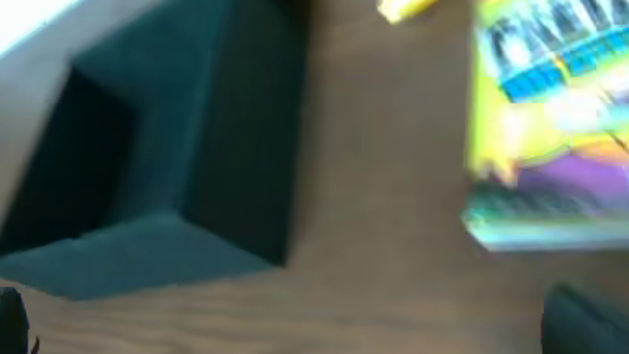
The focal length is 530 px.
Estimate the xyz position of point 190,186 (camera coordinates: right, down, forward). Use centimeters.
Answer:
(-5.8, 0.4, 24.6)

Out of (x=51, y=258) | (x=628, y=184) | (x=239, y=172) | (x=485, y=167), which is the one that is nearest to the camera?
(x=628, y=184)

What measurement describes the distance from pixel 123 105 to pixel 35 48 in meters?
0.461

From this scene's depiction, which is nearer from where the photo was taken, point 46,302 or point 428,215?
point 428,215

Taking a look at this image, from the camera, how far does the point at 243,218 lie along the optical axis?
27.2cm

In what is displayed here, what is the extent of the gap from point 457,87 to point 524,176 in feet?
0.282

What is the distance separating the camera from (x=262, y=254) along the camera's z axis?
27.9 cm

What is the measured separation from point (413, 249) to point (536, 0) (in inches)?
4.85

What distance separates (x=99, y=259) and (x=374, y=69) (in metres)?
0.195

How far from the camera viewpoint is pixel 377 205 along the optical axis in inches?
10.74

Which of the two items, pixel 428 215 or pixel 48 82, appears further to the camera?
pixel 48 82

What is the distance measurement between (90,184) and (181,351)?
0.585 feet

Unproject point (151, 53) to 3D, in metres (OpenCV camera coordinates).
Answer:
(-0.130, -0.099, 0.410)

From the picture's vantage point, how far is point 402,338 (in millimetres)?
235

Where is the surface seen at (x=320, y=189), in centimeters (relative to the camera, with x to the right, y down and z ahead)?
(0.3, 0.6, 30.0)

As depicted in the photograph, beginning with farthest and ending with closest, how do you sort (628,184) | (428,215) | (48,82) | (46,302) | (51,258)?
(48,82), (46,302), (51,258), (428,215), (628,184)

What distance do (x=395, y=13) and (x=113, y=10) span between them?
480 mm

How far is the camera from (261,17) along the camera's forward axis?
329 millimetres

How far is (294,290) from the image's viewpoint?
0.917ft

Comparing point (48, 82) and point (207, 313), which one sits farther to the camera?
point (48, 82)

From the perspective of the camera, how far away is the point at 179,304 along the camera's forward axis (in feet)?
1.071

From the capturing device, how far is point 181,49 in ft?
1.322

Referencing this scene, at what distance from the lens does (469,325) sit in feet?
0.722
